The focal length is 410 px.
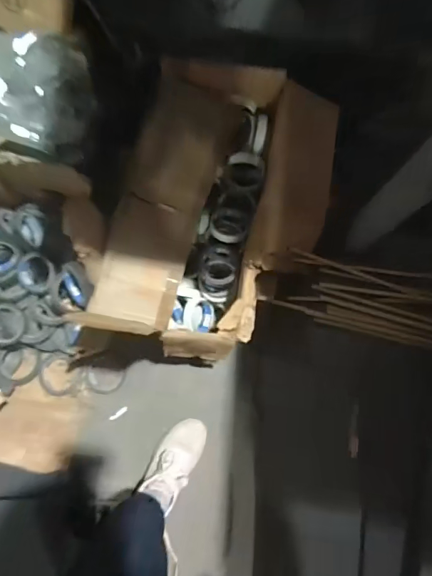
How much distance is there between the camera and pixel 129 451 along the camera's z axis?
1020 millimetres

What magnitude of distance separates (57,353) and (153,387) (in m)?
0.26

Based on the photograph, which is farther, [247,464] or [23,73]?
[247,464]

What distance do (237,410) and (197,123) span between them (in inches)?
27.70

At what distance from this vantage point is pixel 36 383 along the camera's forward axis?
3.341ft

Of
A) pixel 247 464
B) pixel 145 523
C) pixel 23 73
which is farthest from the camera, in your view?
pixel 247 464

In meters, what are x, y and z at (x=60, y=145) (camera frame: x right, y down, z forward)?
(-0.345, -0.318, 0.913)

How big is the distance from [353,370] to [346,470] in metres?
0.21

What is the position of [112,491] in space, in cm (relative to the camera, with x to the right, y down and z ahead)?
(-25.1, 49.3, 99.4)

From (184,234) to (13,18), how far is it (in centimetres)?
65.5

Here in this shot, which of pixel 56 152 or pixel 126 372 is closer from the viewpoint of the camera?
pixel 56 152

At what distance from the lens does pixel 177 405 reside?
1.05m

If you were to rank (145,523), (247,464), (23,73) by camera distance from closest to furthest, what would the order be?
(145,523) → (23,73) → (247,464)

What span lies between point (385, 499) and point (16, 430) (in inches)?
31.90

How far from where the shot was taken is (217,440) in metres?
1.03

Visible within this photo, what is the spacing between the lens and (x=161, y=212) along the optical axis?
88.6 centimetres

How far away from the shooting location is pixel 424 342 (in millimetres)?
871

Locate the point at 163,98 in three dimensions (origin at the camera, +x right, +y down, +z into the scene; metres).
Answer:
(-0.122, -0.439, 0.952)

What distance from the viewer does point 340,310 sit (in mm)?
897

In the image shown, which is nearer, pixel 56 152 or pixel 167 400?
pixel 56 152

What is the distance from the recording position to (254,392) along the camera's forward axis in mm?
991

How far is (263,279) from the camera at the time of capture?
91.8cm

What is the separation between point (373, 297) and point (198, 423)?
49.6 centimetres
